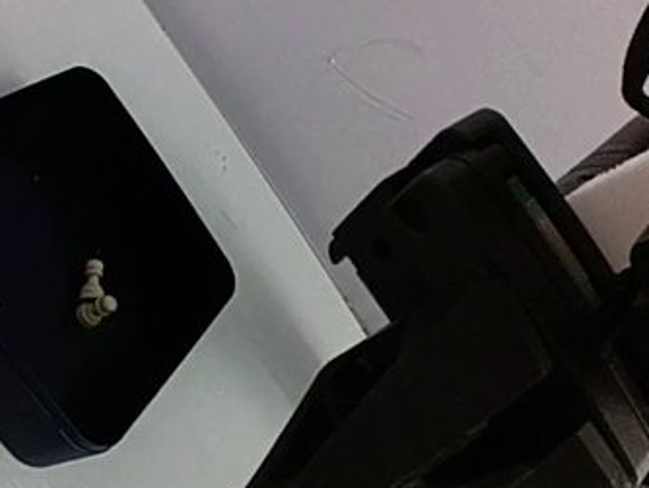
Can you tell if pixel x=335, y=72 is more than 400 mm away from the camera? Yes
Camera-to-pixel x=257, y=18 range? About 603 mm
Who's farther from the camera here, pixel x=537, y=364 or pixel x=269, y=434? Pixel x=269, y=434
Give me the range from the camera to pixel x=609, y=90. About 550 mm
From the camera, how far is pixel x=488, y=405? About 106 mm
